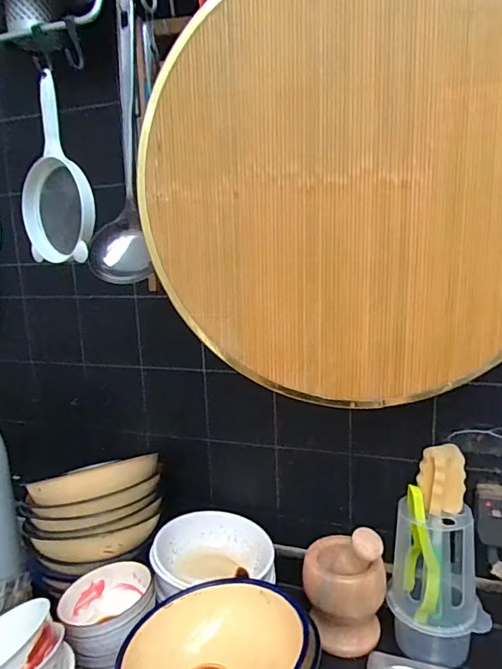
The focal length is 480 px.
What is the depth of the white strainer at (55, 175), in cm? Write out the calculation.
Endpoints: (48, 67), (48, 262)
Physical span ≈ 23.7 cm
Span in pixels = 262 - 67 = 195 px
Distance = focal length · physical span / span in pixels = 480 · 23.7 / 195 = 58.3 cm
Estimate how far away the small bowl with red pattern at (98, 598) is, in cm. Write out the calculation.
Endpoints: (58, 618), (149, 570)
Physical span ≈ 12.6 cm
Span in pixels = √((149 - 58)² + (618 - 570)²) = 103 px
Distance = focal length · physical span / span in pixels = 480 · 12.6 / 103 = 58.7 cm
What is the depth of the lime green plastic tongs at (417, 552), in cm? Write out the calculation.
Endpoints: (418, 486), (418, 622)
Physical span ≈ 16.6 cm
Span in pixels = 622 - 486 = 136 px
Distance = focal length · physical span / span in pixels = 480 · 16.6 / 136 = 58.6 cm
